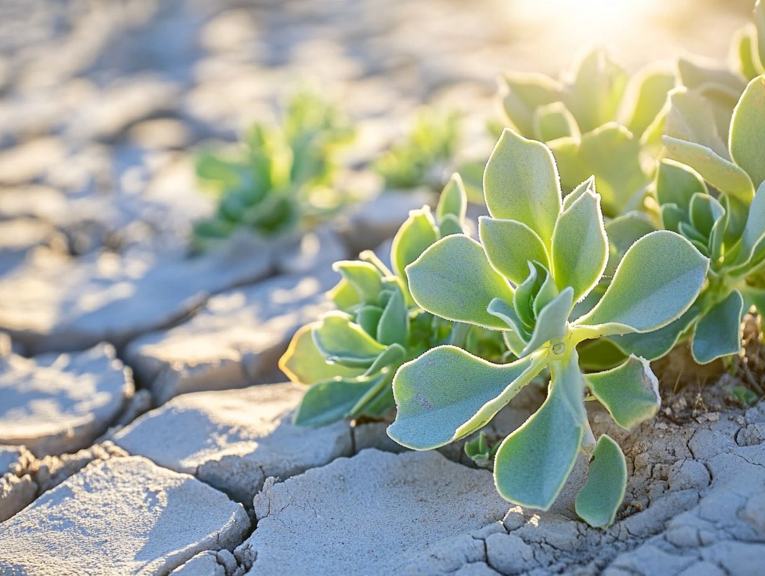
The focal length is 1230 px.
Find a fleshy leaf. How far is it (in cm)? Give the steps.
Pixel: (540, 450)
Edge pixels: (515, 503), (580, 375)
Size in the image = sqrt((580 - 515)^2 + (503 - 375)^2) = 144 px
Physical size: about 4.1 cm
Depth = focal length * physical size / size in the image = 1230 * 4.1 / 144 = 35.0 cm
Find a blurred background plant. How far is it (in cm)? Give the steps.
Pixel: (277, 174)
Edge pixels: (194, 241), (348, 117)
Size in the image = sqrt((348 - 194)^2 + (241 - 117)^2) = 198 px
Physical size: about 10.5 cm
Depth = focal length * physical size / size in the image = 1230 * 10.5 / 198 = 65.2 cm
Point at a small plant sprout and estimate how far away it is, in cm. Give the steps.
Pixel: (541, 328)
Edge pixels: (523, 503), (547, 148)
Size in the image = sqrt((547 - 523)^2 + (503 - 148)^2) = 356 px
Physical size: about 10.5 cm
Depth = focal length * physical size / size in the image = 1230 * 10.5 / 356 = 36.3 cm
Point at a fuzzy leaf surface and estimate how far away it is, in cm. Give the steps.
Pixel: (451, 395)
Edge pixels: (388, 428), (531, 361)
Size in the image = sqrt((531 - 388)^2 + (428 - 361)^2) = 158 px
Physical size: about 4.7 cm
Depth = focal length * physical size / size in the image = 1230 * 4.7 / 158 = 36.6 cm
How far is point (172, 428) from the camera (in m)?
0.465
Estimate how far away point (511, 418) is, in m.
0.438
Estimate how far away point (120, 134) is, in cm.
89.8
